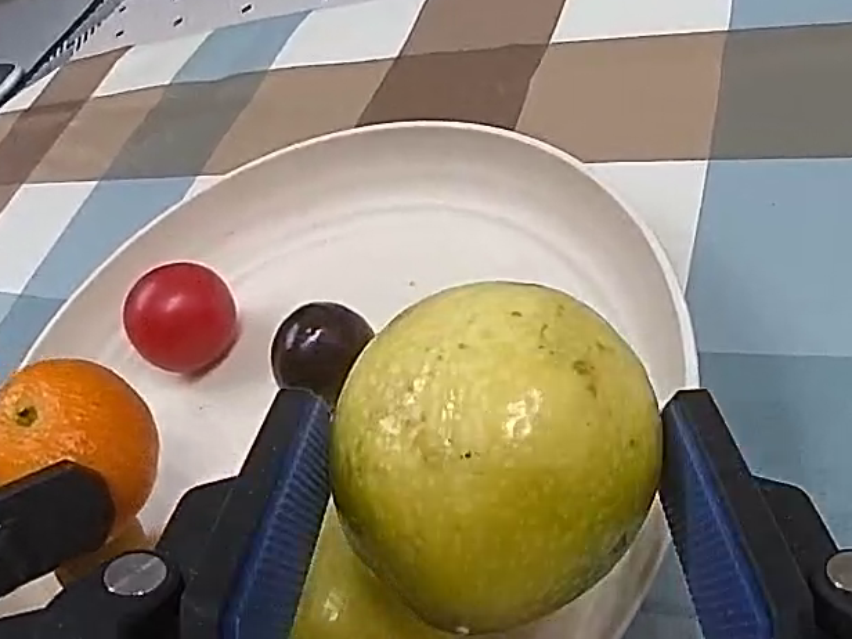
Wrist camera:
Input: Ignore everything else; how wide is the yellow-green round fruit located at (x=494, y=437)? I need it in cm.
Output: I'd say 4.5 centimeters.
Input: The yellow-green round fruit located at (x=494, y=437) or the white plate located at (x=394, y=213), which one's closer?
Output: The yellow-green round fruit sits closer.
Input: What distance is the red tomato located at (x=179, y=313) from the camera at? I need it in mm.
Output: That's 221 millimeters.
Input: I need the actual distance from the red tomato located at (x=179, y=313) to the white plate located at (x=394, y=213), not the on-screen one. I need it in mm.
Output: My estimate is 70 millimeters.
